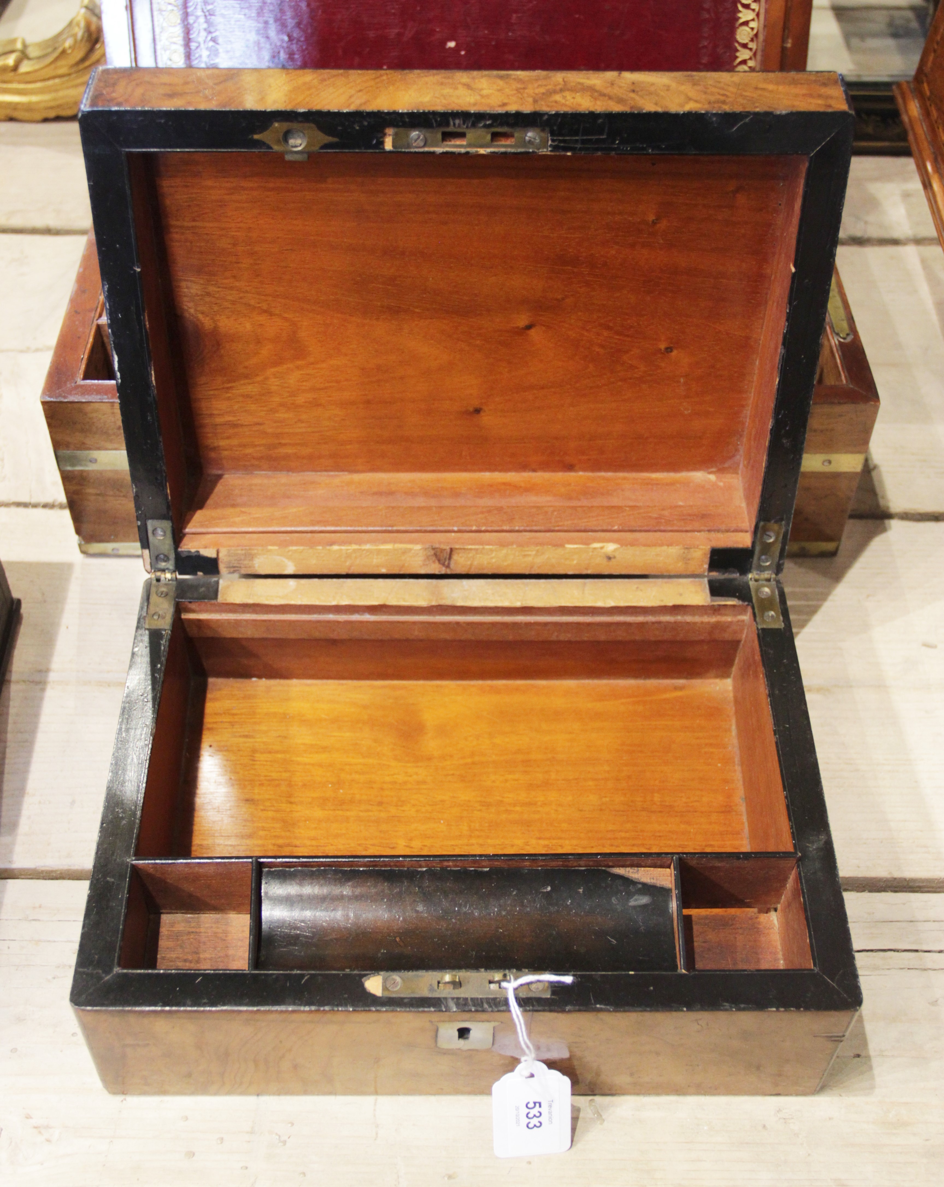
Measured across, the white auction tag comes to 3.0 cm.
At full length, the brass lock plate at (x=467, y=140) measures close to 6.1 cm.
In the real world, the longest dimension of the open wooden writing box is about 41.8 cm.
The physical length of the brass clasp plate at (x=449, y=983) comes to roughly 6.8 cm.
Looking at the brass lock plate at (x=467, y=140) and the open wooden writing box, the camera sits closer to the brass lock plate.
